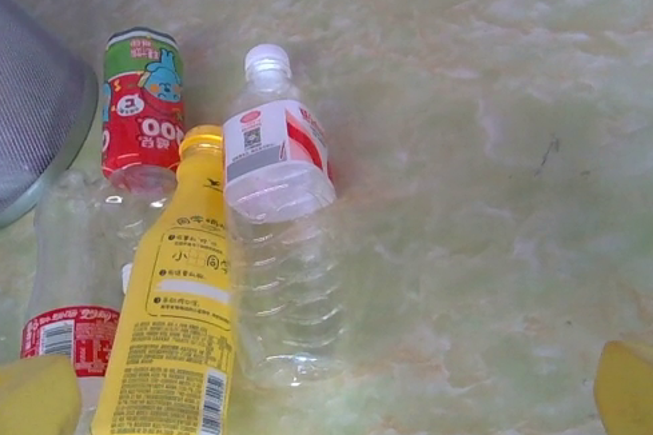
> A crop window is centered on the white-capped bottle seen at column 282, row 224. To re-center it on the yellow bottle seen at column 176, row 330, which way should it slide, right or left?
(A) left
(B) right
A
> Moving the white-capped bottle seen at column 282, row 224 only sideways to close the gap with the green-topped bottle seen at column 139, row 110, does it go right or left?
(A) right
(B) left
B
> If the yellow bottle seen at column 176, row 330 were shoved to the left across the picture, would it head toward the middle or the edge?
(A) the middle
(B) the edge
B
